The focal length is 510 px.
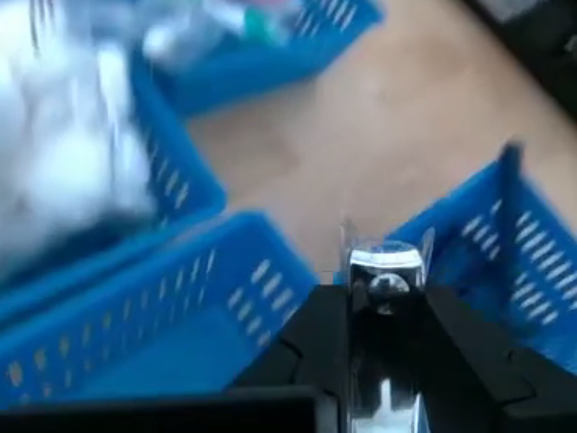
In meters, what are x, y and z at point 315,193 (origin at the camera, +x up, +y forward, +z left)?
(0.013, 0.282, -0.015)

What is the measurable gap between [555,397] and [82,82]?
0.509ft

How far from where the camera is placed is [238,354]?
219 mm

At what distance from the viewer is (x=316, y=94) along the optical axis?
322 millimetres

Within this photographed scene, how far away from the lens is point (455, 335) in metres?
0.07

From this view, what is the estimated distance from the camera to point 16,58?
5.74 inches

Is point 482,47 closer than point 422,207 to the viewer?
No

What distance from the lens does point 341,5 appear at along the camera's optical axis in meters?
0.31

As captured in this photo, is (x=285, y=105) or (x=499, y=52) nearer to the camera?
(x=285, y=105)

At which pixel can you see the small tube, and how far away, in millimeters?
(383, 269), 95 millimeters

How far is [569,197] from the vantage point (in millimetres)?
381

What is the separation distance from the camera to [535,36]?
443 mm

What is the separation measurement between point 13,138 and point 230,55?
110mm

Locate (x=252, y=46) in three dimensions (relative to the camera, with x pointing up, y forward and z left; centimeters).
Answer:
(8.5, 25.4, 1.7)

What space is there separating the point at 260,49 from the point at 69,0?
0.10 metres

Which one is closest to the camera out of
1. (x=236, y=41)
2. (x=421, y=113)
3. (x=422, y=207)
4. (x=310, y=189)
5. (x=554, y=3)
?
(x=236, y=41)

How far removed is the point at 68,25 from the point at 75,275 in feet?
0.25

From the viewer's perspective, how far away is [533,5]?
0.45m
